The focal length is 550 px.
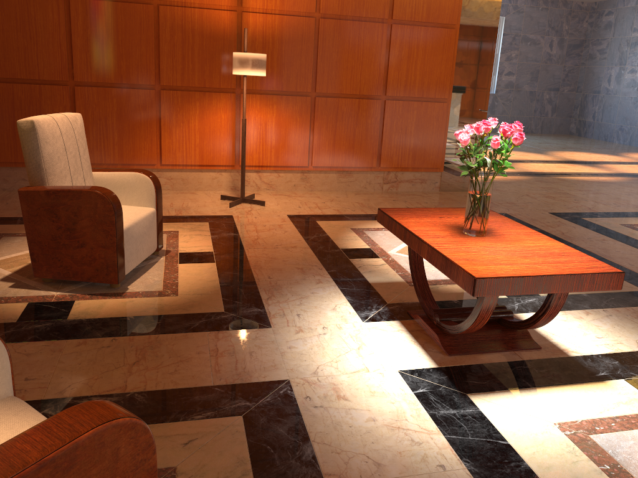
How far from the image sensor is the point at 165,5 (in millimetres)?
5362

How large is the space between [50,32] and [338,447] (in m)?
4.84

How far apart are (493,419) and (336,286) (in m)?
1.46

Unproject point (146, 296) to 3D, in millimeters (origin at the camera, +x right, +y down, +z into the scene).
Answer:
(-991, 458, 3175)

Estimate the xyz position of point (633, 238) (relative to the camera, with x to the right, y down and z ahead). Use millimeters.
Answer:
(2861, 192, 5015)

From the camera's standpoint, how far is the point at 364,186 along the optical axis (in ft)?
20.9

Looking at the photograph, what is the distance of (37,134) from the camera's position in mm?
3139

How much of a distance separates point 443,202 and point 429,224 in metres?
3.13

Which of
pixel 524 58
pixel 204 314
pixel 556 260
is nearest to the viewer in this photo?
pixel 556 260

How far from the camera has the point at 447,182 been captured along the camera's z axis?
260 inches

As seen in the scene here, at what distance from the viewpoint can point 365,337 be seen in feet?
9.29

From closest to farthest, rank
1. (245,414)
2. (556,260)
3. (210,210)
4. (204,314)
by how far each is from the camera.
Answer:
(245,414) → (556,260) → (204,314) → (210,210)

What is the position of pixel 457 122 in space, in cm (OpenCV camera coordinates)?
(161, -110, 643)

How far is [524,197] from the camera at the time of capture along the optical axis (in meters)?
6.53

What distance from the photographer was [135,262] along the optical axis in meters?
3.43

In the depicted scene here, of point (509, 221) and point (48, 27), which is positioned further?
point (48, 27)

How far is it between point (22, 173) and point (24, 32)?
1349mm

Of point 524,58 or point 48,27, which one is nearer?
point 48,27

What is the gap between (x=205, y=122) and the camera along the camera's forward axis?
5718 millimetres

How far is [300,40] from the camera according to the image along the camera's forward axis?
573 centimetres

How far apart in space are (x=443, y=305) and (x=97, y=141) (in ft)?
12.9

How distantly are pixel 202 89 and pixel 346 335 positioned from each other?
3.65 metres

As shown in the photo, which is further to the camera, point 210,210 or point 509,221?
point 210,210
